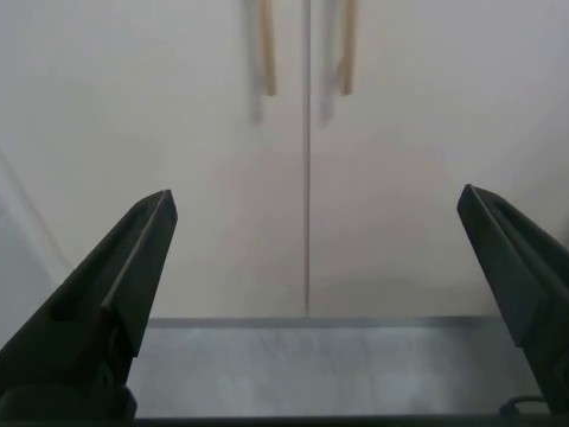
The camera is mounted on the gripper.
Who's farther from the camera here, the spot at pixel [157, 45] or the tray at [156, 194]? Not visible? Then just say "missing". missing
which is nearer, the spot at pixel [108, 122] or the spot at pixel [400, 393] The spot at pixel [108, 122].
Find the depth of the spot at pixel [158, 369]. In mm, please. 766mm.
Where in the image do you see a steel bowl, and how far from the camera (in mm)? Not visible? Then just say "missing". missing
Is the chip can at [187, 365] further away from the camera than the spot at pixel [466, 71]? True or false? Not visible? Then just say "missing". missing
